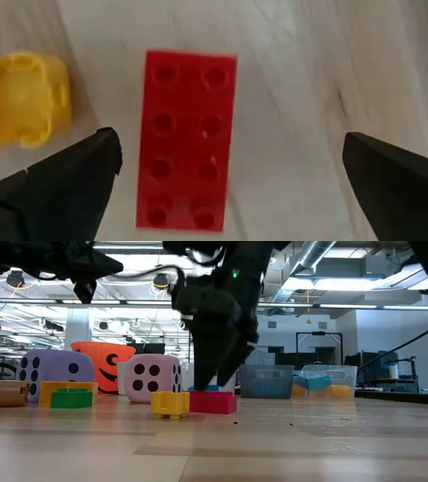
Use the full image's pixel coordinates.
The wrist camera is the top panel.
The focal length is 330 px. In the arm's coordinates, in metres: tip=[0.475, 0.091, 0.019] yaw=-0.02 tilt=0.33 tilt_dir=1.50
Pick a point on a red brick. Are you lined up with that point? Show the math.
Red brick: pixel (185, 140)
Going straight down, the gripper lands at: (233, 143)
Offset right in the image ≈ -0.016 m
Offset up in the image ≈ 0.002 m
Image right, in the arm's axes = (cos(yaw), sin(yaw)) = (cos(-0.02), sin(-0.02)) = (1.000, -0.020)
Image up, in the arm's axes = (-sin(yaw), cos(yaw)) = (0.020, 1.000)
Move = offset right × image right + offset up × image up = -0.016 × (1.000, -0.020) + 0.002 × (0.020, 1.000) = (-0.016, 0.002) m
New position = tip + move = (0.475, 0.091) + (-0.016, 0.002) = (0.459, 0.093) m
Length of the move = √((-0.016)² + 0.002²) = 0.016 m
Lined up (within 0.02 m)? 0.016 < 0.02, so yes
